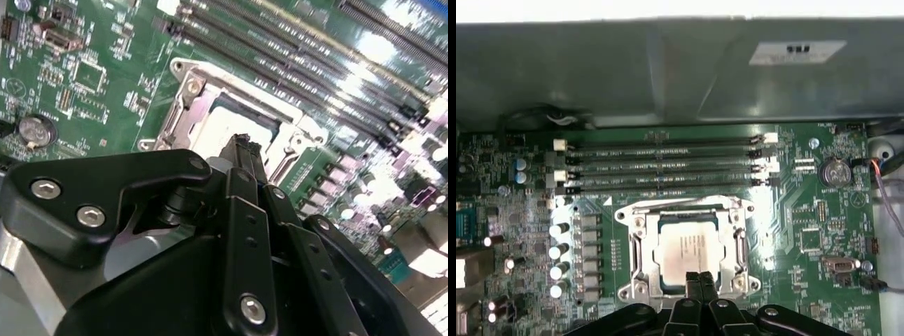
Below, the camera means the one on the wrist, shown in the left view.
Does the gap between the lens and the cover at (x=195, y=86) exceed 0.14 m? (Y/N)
Y.
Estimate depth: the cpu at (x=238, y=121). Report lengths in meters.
Roughly 0.184 m.
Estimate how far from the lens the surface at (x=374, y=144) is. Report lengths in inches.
Roughly 7.7 in.
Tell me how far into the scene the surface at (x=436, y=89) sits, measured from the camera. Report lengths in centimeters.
Roughly 17.5 cm.
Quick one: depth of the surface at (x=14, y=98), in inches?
Roughly 7.6 in.
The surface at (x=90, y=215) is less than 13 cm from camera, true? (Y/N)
Y.
